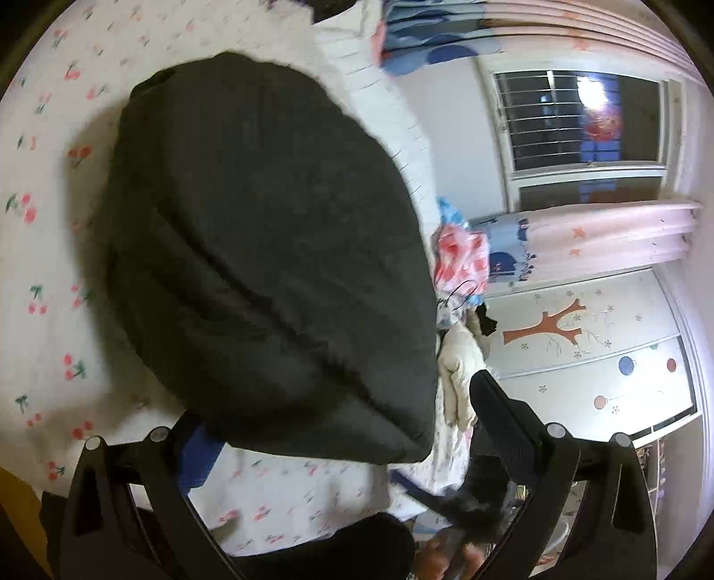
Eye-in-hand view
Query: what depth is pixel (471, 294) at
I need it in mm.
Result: 1182 millimetres
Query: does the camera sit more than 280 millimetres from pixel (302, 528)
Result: No
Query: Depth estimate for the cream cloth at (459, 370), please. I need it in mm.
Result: 797 millimetres
